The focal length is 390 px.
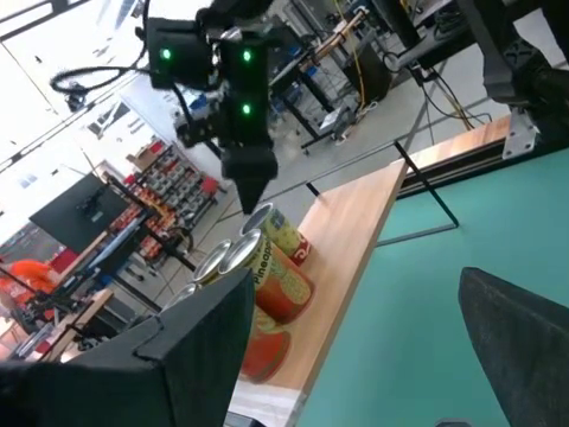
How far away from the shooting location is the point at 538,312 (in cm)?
7.1

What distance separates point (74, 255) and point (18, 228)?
76.58 inches

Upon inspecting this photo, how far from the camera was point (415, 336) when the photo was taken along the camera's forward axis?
1.617 feet

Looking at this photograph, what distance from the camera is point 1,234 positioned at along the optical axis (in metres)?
4.39

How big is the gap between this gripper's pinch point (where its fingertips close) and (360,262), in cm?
34.2

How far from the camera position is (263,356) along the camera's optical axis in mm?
393

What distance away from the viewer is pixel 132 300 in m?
3.17

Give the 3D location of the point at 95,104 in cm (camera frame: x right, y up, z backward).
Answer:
(-236.1, 136.5, -508.1)

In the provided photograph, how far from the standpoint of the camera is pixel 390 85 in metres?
4.15

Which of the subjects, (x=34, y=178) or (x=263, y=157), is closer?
(x=263, y=157)

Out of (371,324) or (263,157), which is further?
(371,324)

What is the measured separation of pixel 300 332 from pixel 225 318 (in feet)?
1.14

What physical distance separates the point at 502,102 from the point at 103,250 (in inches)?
128.18

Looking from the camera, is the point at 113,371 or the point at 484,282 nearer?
the point at 113,371

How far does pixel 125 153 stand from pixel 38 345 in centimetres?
296.7

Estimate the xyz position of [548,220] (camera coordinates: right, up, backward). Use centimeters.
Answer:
(34.2, -0.8, -46.3)

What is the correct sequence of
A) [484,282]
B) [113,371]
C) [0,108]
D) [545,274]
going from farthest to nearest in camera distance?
[0,108] > [545,274] > [484,282] > [113,371]

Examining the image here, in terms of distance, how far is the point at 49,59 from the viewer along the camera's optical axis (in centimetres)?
458.9

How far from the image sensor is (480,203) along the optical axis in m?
0.58

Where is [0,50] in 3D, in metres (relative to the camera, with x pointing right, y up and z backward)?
(-2.945, 1.702, -4.316)

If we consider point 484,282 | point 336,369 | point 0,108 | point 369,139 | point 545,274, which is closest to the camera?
point 484,282

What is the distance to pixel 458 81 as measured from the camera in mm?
2651

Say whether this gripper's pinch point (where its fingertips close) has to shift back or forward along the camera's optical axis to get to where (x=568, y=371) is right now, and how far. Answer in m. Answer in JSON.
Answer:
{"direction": "back", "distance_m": 0.047}

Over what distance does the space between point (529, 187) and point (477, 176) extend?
118 mm

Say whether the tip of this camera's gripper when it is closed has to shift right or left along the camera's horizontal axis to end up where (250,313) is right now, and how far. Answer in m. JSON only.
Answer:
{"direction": "left", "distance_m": 0.030}

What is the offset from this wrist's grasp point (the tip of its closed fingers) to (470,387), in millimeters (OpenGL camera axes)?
(175, -164, -276)

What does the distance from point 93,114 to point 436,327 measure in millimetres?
5425
